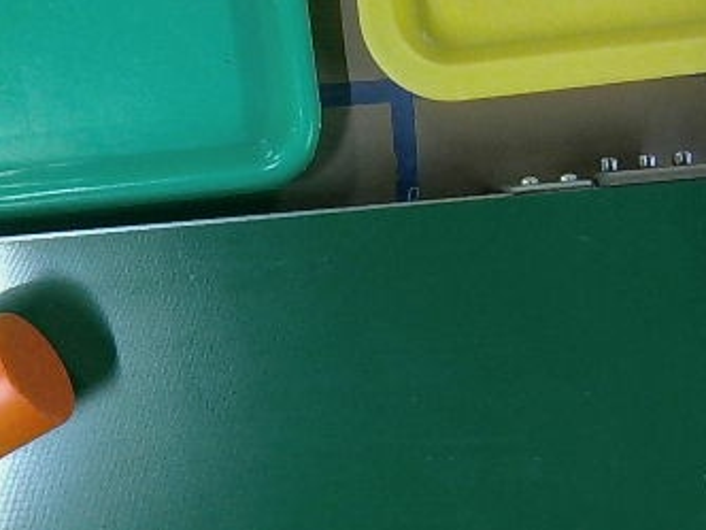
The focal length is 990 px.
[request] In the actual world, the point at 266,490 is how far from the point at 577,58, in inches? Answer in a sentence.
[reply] A straight line from the point at 266,490 to the point at 577,58 would be 8.4 in long.
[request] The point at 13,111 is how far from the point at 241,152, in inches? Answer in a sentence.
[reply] The 3D distance between the point at 241,152 and the point at 13,111 comes to 3.9 in.
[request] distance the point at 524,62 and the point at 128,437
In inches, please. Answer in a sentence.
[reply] The estimated distance from the point at 128,437 to the point at 524,62 is 8.6 in.
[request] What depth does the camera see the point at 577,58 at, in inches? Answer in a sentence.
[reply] The distance from the camera to the point at 577,58 is 16.0 in.
